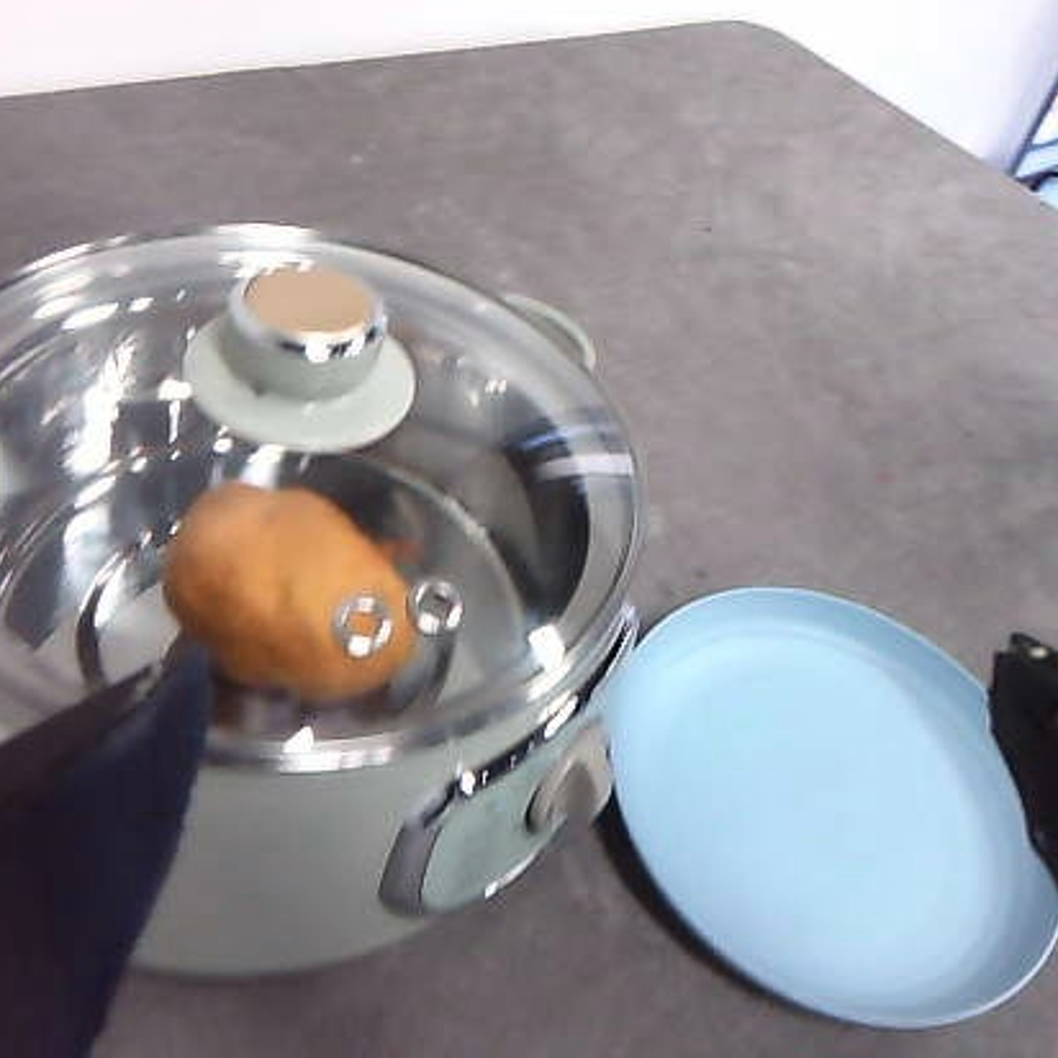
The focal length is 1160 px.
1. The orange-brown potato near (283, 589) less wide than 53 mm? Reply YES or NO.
NO
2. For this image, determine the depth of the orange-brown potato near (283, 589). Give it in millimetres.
380 mm
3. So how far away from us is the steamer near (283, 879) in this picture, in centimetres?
33.3 cm
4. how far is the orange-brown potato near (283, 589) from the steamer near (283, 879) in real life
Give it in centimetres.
9.1 cm
